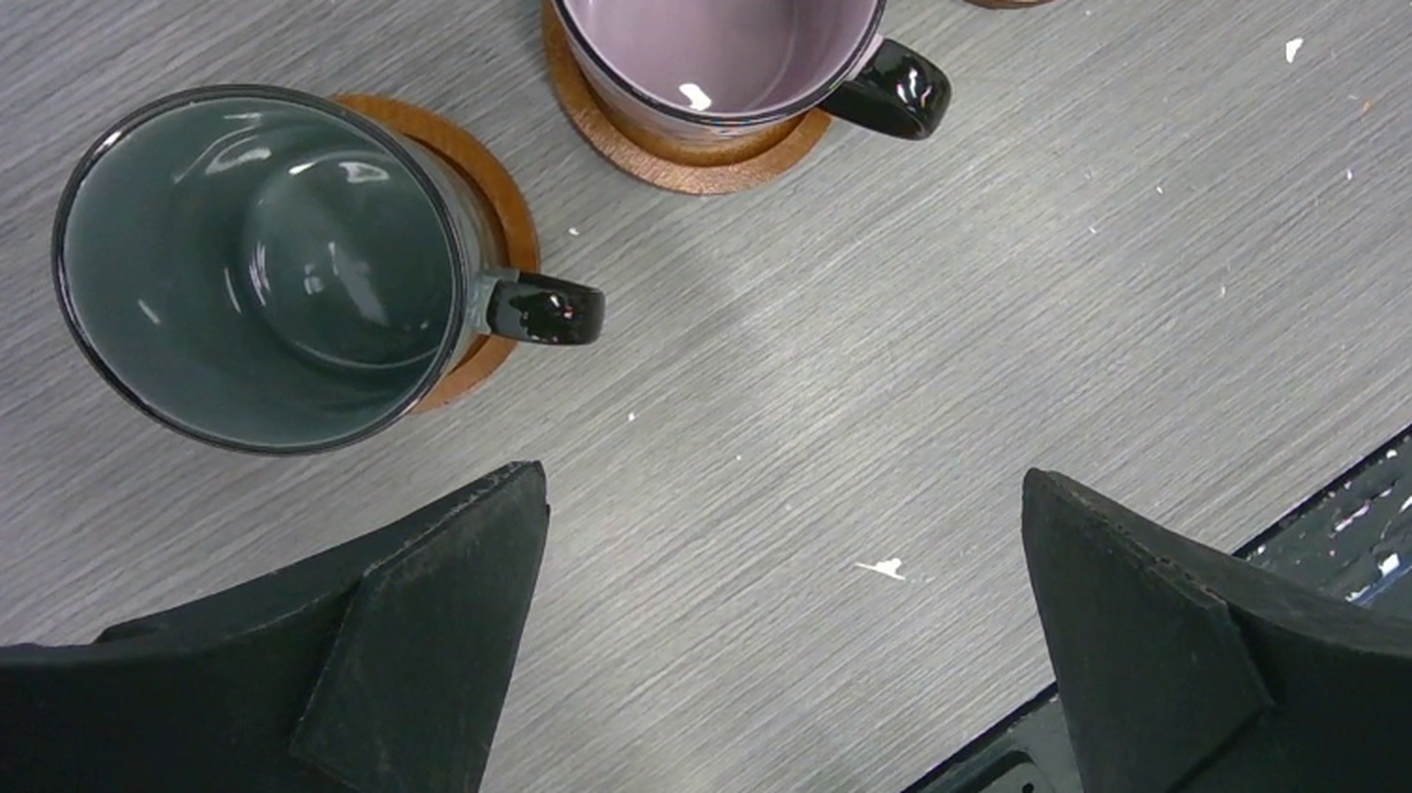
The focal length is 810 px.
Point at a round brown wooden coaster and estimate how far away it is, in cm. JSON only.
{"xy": [726, 167], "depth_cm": 29.3}
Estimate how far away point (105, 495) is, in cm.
28.3
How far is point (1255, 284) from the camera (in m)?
0.359
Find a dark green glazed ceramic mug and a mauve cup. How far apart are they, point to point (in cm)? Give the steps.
Dark green glazed ceramic mug: at (284, 280), depth ~ 26.7 cm
Mauve cup: at (721, 17), depth ~ 28.3 cm
Difference in the image plane ~ 17.2 cm
Depth difference = 28.3 - 26.7 = 1.6 cm
Distance = sqrt(difference in the image plane**2 + depth difference**2) = sqrt(17.2**2 + 1.6**2) = 17.3 cm
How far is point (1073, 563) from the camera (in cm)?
12.2
